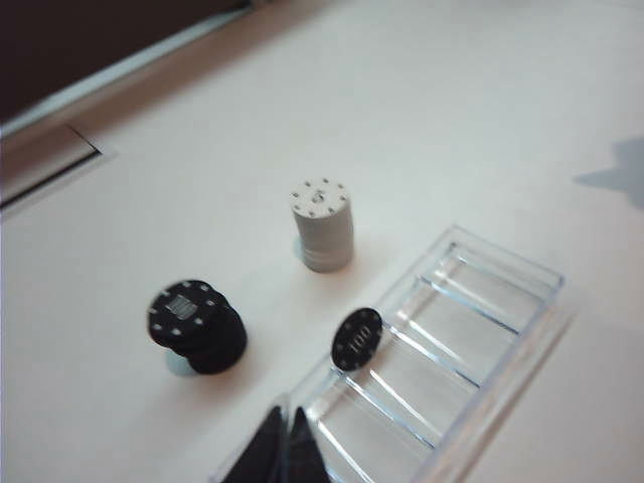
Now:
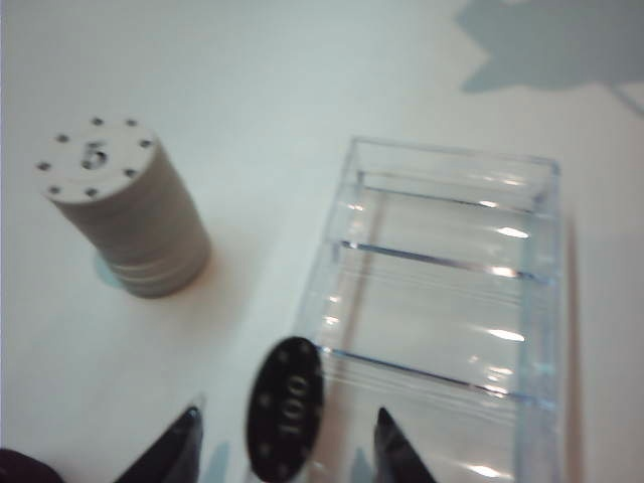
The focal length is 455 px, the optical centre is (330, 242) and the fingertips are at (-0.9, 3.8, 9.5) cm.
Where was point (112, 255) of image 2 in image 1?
[306, 243]
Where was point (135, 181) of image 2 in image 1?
[332, 215]
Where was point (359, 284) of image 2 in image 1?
[423, 304]
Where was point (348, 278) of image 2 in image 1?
[418, 299]
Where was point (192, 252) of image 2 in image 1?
[344, 254]
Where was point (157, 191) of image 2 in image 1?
[339, 222]
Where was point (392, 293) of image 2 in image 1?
[439, 315]
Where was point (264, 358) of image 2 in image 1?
[355, 311]
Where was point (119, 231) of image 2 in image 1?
[314, 234]
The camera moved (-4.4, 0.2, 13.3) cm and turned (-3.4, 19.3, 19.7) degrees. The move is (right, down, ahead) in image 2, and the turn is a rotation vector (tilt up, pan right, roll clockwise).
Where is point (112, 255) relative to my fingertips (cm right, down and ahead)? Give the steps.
In image 1: (306, 243)
Lens distortion: small, but the shift is too small to rely on once the turn is undone
Estimated depth: about 15.4 cm
Right of the camera = (x - centre x) * depth / focal length = (112 - 330) * 15.4 / 455 = -7.4 cm
Down from the camera = (y - centre y) * depth / focal length = (255 - 242) * 15.4 / 455 = 0.4 cm
Offset = (right, down, depth) - fingertips = (-7.4, 0.4, 15.4) - (-0.9, 3.8, 9.5) = (-6.5, -3.4, 5.9) cm
Between the fingers? no
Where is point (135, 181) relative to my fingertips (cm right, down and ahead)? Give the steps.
In image 1: (332, 215)
Lens distortion: small
Without the rotation = (332, 215) rotated by (3.4, -19.3, -19.7) degrees = (161, 214)
Parallax in y = 214 - 181 = 33 px
Pixels from centre = 214 - 242 = -28 px
Depth = (focal length * move down - pixels from centre * move ahead) / parallax = (455 * 0.2 - (-28) * 13.3) / 33 = (91 - (-372.4)) / 33 = 463.4 / 33 = 14.0 cm
Right of the camera = (x - centre x) * depth / focal length = (135 - 330) * 14.0 / 455 = -6.0 cm
Down from the camera = (y - centre y) * depth / focal length = (181 - 242) * 14.0 / 455 = -1.9 cm
Offset = (right, down, depth) - fingertips = (-6.0, -1.9, 14.0) - (-0.9, 3.8, 9.5) = (-5.1, -5.7, 4.5) cm
Between the fingers? no
